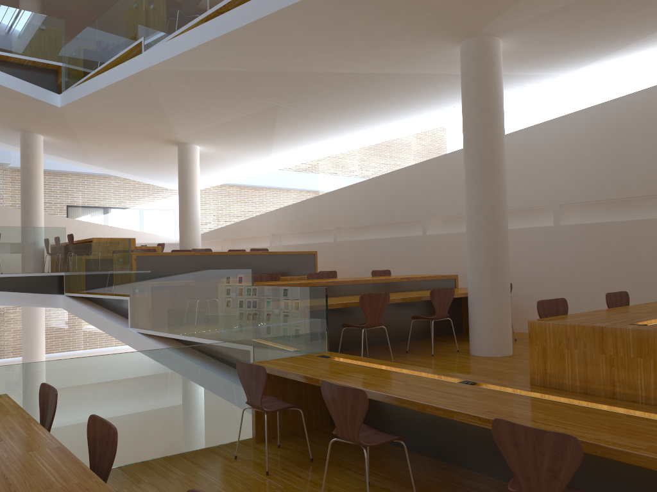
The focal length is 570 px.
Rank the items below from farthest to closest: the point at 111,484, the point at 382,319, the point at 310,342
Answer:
1. the point at 382,319
2. the point at 310,342
3. the point at 111,484

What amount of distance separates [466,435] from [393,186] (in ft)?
20.1

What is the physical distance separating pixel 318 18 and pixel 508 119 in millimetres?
3514

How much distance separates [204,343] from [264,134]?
197 inches

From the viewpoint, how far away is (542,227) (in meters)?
7.29

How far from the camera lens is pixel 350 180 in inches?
410

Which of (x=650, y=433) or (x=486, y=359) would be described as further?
(x=486, y=359)

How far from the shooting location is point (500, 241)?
5.74 m

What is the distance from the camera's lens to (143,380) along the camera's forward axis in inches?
157

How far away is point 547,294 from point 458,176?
2163 mm

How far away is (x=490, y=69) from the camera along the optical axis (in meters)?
5.78

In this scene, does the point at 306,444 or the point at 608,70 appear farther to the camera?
the point at 608,70

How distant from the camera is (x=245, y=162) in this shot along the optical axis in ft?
41.4

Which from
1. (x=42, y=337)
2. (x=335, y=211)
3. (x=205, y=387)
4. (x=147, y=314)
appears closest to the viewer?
(x=205, y=387)

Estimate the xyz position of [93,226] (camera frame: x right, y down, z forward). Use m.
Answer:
(-5.87, -0.49, 14.25)

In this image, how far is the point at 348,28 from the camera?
224 inches

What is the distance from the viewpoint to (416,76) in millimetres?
7248

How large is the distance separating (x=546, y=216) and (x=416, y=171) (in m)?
2.25

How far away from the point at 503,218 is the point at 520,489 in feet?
12.6

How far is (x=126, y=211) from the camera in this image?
15006 mm

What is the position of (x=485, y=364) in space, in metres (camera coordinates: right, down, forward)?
(1.46, 1.10, 5.28)

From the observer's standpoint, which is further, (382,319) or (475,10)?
(382,319)

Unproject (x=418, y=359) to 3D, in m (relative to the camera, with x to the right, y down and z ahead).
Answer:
(0.90, 1.13, 5.68)
